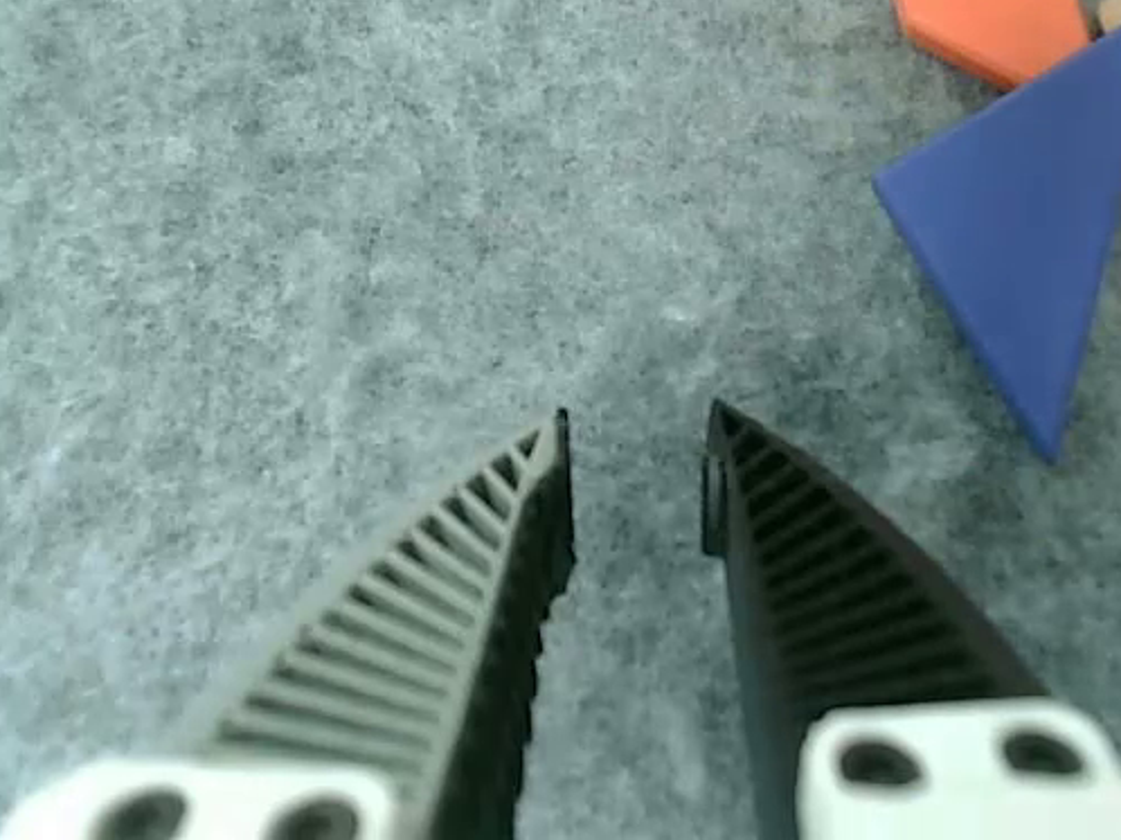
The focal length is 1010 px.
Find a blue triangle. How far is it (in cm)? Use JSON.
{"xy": [1002, 208], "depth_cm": 14.4}
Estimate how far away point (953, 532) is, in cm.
14.6
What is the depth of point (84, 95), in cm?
16.7
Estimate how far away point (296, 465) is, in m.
0.152
